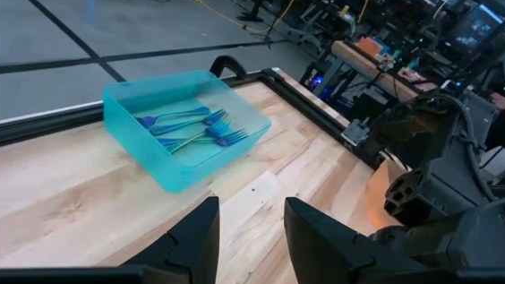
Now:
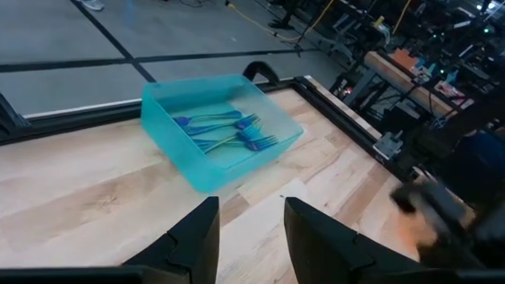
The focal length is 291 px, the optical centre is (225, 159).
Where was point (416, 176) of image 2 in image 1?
[383, 159]
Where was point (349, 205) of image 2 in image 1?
[320, 193]
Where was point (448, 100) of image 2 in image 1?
[411, 85]
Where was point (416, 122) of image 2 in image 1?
[383, 107]
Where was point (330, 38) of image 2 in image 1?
[299, 29]
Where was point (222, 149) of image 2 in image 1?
[191, 146]
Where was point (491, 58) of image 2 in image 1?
[448, 43]
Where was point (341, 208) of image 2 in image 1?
[312, 196]
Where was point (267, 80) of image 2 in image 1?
[234, 74]
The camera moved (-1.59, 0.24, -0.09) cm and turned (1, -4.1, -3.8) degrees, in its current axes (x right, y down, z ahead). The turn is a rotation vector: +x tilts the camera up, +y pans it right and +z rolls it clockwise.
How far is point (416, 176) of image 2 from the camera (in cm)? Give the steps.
Match in image 1: (383, 159)
Lens distortion: small
Without the rotation = (383, 159) rotated by (-1, 4.1, 3.8) degrees = (411, 176)
Shift in x = 411 - 416 = -5 px, too small to triangulate
Estimated depth ≈ 73.2 cm
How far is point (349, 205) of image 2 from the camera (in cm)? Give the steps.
Match in image 1: (320, 193)
Lens distortion: small
Without the rotation = (320, 193) rotated by (-1, 4.1, 3.8) degrees = (341, 206)
Shift in x = 341 - 349 = -8 px, too small to triangulate
Estimated depth ≈ 55.4 cm
